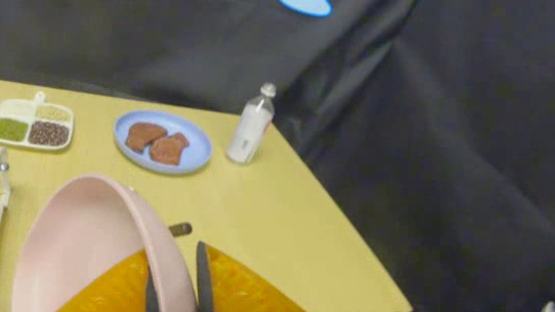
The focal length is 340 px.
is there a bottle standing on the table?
Yes, a clear bottle with a white label is standing there.
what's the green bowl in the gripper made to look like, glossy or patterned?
The bowl is pink, not green, and looks plain.
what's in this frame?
A gripper with orange fingers holds a pink bowl over a yellow table with a divided dish, a blue plate of brown food pieces and a clear bottle, against a black backdrop.
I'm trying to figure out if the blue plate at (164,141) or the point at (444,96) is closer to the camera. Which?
blue plate
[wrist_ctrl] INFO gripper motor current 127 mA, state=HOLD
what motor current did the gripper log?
127 mA
